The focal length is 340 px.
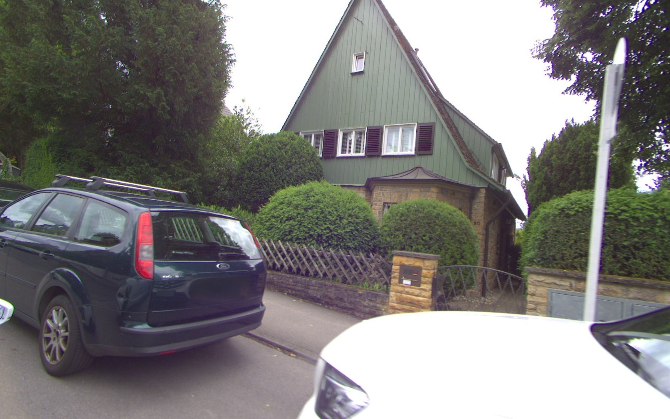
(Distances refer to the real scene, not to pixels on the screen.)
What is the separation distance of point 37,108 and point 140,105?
3.13 metres

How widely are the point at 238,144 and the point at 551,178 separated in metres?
12.4

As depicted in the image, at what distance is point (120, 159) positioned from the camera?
35.7ft

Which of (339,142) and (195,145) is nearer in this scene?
(195,145)

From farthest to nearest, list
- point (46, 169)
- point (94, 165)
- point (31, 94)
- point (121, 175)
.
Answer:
1. point (46, 169)
2. point (94, 165)
3. point (121, 175)
4. point (31, 94)

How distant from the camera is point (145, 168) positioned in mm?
10366

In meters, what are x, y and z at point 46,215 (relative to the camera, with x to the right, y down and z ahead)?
(-2.94, -0.04, 3.49)

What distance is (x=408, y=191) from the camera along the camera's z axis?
10.2 metres

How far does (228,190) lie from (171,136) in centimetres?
383

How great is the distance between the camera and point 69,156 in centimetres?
1217

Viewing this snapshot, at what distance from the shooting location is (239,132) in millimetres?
14866

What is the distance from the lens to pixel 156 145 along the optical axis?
10808mm

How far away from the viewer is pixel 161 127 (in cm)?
1088

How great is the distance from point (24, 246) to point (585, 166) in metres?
14.8

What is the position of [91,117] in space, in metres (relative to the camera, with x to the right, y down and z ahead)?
(-8.40, -3.36, 11.80)

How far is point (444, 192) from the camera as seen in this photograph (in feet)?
32.5

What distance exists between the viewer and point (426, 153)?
11.3m

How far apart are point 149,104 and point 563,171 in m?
14.2

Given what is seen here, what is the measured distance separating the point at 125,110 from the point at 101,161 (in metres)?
2.53

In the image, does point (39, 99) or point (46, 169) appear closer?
point (39, 99)

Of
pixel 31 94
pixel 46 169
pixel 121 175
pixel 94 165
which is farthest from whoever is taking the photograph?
pixel 46 169

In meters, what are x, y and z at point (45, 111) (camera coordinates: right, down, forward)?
(-8.24, -2.93, 9.74)

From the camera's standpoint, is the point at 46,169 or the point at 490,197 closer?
the point at 490,197
